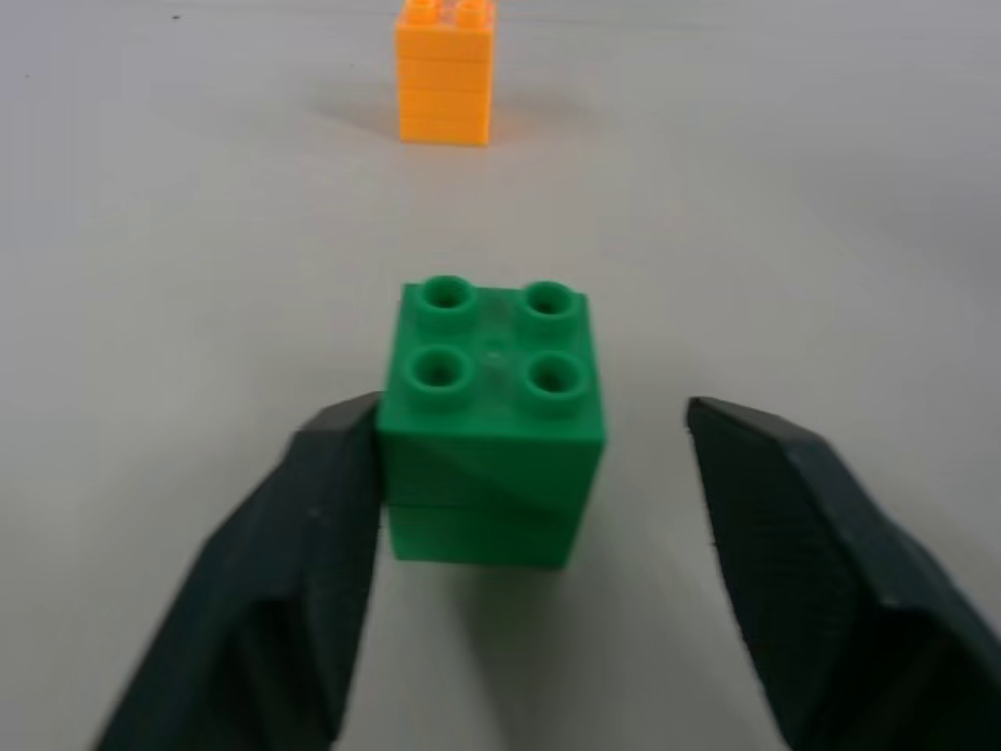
Please estimate the real-world length of the green cube, taking its longest visible dimension.
4.6 centimeters
How wide must the gripper open to fit around the green cube?
3.1 centimeters
